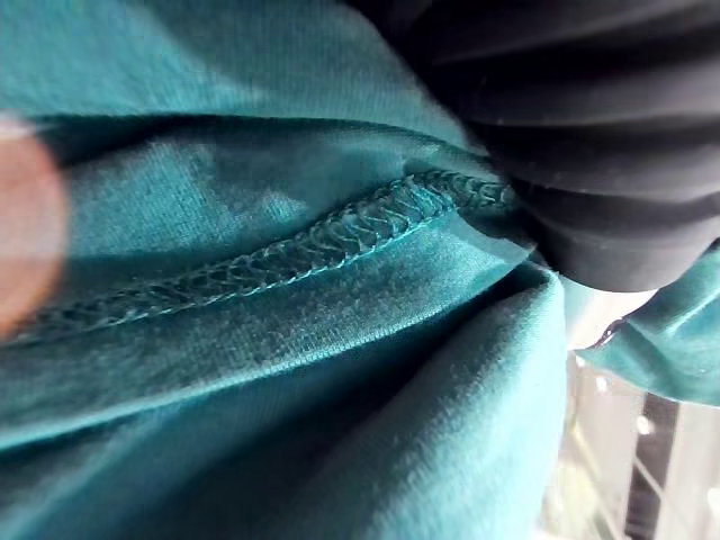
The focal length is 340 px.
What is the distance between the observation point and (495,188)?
76mm

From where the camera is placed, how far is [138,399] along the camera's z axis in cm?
6.2

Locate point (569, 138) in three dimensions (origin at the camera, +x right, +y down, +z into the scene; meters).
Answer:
(0.044, -0.030, 0.074)

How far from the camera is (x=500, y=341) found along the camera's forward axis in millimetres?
72

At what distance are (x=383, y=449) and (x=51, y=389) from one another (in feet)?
0.20

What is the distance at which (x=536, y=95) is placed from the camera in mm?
69

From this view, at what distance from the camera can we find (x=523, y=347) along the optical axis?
74mm

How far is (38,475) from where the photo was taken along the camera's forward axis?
5.6cm

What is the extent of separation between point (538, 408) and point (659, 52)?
0.07 meters

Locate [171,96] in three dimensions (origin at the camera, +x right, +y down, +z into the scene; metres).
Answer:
(-0.040, -0.036, 0.068)

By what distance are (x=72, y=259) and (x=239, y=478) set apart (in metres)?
0.06

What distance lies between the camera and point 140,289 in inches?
2.83

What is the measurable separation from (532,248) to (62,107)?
0.332 feet

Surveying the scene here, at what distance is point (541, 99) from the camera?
0.07 meters

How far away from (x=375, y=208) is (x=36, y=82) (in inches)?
2.53

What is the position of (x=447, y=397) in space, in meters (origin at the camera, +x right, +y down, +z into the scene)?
(0.015, 0.023, 0.066)

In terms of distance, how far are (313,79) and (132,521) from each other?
0.296 ft

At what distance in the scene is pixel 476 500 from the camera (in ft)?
0.20
